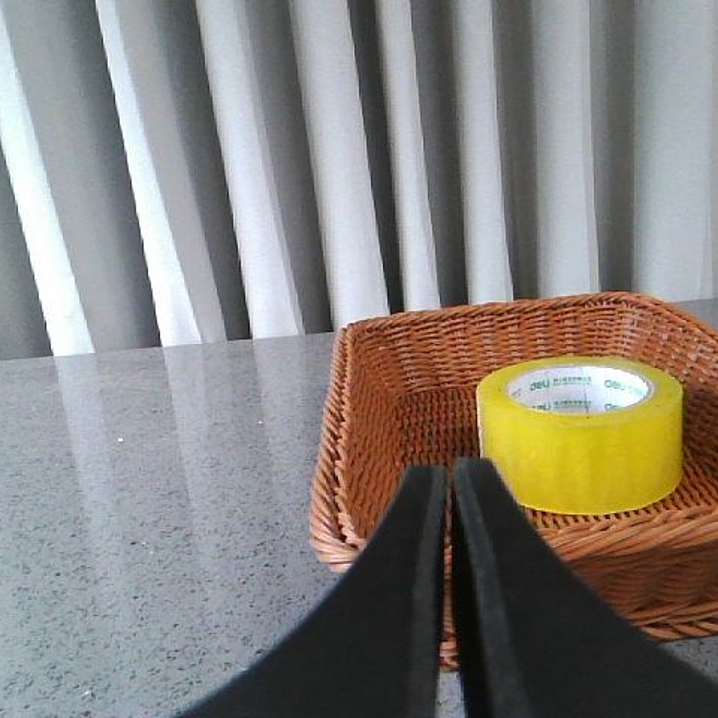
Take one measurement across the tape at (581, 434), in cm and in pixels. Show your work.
Real size ≈ 10.4 cm
Edges: (479, 436), (681, 436)
Size in the image = 681 − 479 = 202 px
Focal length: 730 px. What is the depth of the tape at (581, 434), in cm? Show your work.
Distance from the camera = focal length × real size / size in the image = 730 × 10.4 / 202 = 37.6 cm
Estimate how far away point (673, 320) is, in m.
0.507
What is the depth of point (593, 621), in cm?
7.1
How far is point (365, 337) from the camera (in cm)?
54.2
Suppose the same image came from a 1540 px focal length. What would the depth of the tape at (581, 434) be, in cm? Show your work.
Distance from the camera = focal length × real size / size in the image = 1540 × 10.4 / 202 = 79.3 cm
